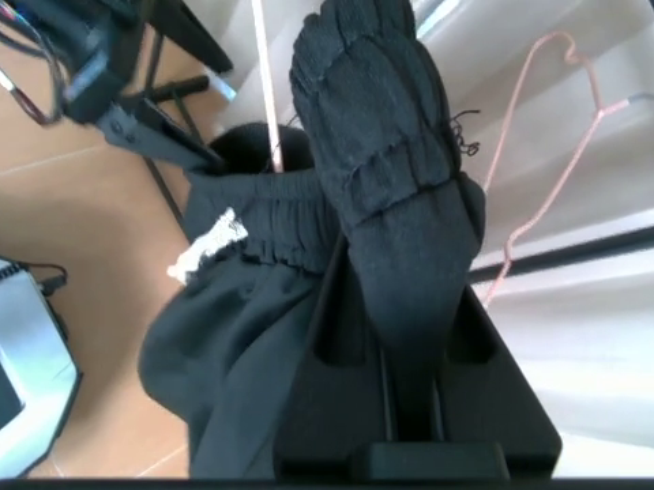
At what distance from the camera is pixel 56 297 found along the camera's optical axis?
3.715 ft

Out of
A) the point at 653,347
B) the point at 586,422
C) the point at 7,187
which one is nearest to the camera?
the point at 653,347

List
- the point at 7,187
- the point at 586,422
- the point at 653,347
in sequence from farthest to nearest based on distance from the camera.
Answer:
the point at 7,187 → the point at 586,422 → the point at 653,347

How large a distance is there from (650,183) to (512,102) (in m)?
0.209

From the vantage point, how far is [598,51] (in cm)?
48.7

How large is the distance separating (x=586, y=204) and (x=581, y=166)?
0.175 ft

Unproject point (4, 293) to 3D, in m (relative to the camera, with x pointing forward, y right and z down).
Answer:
(0.871, -0.623, 0.094)

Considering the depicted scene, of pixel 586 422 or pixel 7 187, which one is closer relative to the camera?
pixel 586 422

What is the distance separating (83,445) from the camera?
3.610 feet

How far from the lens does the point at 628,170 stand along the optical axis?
20.44 inches

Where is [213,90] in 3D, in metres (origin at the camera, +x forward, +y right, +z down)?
(1.447, -0.371, -0.504)

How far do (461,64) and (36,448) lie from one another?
1.034 metres

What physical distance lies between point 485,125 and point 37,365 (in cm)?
94.0

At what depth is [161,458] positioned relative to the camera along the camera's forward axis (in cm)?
116.6

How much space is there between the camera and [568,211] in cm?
60.5

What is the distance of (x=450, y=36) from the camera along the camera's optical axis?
2.148 feet

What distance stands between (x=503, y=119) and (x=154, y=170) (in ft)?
3.309

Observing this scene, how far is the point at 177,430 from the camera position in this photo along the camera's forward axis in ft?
3.924

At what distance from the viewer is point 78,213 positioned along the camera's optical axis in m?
1.192

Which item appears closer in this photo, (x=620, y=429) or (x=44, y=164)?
(x=620, y=429)

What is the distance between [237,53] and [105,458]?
1.145m

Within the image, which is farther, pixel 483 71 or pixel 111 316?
pixel 111 316

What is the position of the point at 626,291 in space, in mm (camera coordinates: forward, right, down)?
(608, 438, 69)
